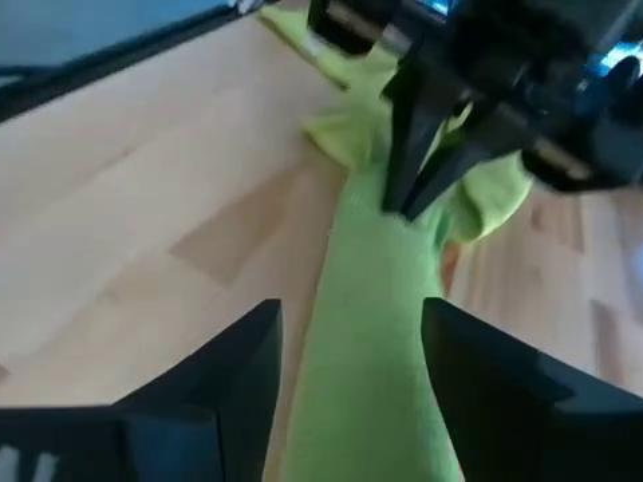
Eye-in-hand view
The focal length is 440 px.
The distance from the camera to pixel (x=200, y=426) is 0.05 metres.
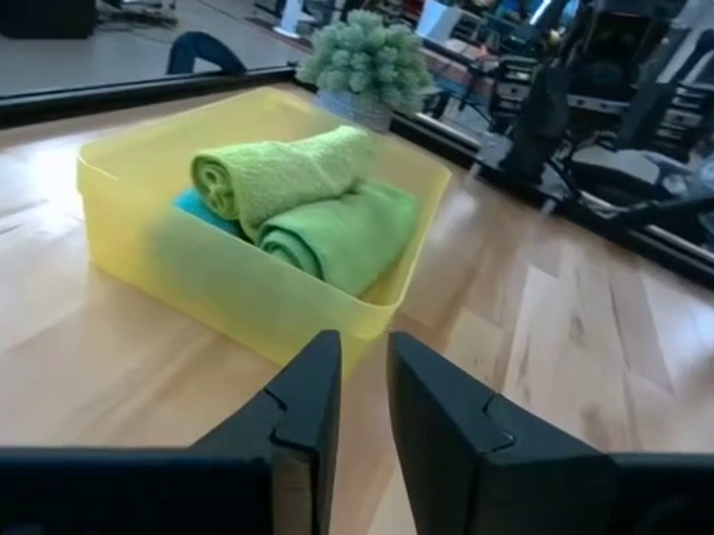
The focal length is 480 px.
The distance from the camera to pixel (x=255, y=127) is 0.40 metres.
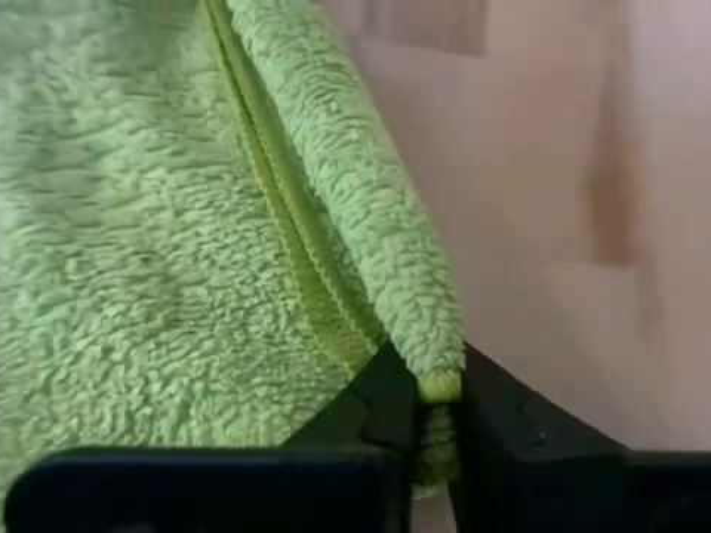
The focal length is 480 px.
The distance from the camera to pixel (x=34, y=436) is 0.10 metres.
